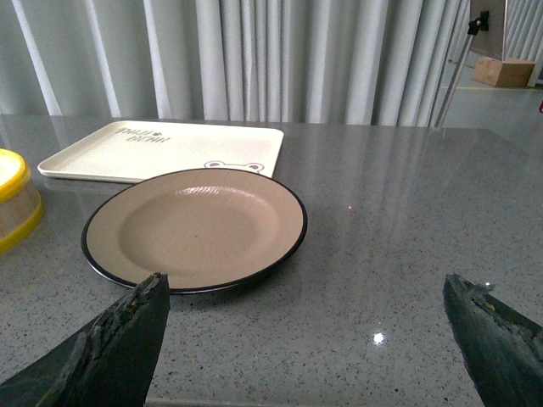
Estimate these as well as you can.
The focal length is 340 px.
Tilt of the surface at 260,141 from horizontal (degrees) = 3 deg
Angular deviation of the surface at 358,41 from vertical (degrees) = 5 deg
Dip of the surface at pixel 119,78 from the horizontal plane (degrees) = 87 deg
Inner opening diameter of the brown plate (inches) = 8.0 inches
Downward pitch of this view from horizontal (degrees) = 30 deg
